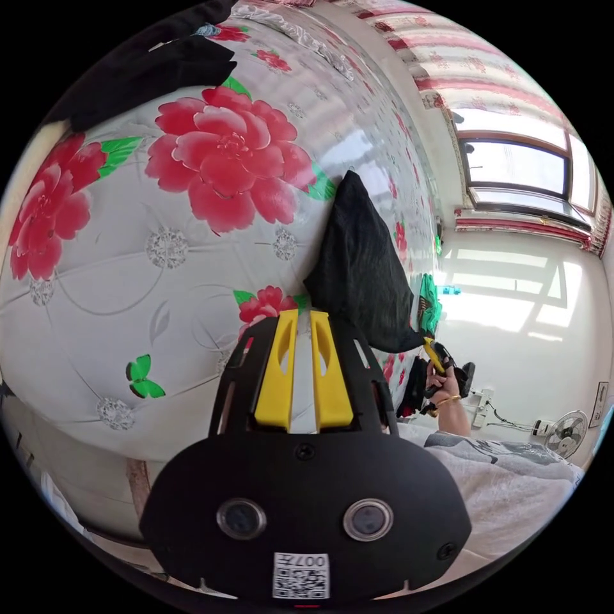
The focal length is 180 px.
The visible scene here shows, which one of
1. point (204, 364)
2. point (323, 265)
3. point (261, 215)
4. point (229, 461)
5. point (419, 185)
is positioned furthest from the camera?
point (419, 185)

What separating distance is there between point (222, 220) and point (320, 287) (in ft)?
0.40

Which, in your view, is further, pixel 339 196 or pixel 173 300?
pixel 339 196

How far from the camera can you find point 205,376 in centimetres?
13.1

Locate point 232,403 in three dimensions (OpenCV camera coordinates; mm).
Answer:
(-32, 37, 63)

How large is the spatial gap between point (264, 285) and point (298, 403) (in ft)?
0.50

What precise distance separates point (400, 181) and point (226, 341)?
724 millimetres

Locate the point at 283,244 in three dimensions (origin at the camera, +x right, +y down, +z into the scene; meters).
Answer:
(-0.028, -0.069, 0.178)

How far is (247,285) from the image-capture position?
6.11 inches

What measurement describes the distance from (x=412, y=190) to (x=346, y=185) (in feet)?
2.28

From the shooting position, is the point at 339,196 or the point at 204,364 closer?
the point at 204,364

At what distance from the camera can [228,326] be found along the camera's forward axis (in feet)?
0.48

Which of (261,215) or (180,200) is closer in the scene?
(180,200)

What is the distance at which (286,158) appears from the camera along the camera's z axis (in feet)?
0.54

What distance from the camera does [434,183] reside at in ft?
3.86

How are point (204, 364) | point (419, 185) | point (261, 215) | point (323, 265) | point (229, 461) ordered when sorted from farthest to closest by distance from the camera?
point (419, 185) → point (323, 265) → point (261, 215) → point (204, 364) → point (229, 461)

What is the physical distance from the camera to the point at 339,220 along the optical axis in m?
0.22

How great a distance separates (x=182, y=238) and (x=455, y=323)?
1800 mm

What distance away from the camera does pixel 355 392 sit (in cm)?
7.0

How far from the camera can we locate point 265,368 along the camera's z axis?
0.08 meters

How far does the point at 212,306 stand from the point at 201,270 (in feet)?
0.10

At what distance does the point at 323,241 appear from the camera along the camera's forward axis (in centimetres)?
21.5

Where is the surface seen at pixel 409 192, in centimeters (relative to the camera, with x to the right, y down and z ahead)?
(41.1, -49.3, 58.9)
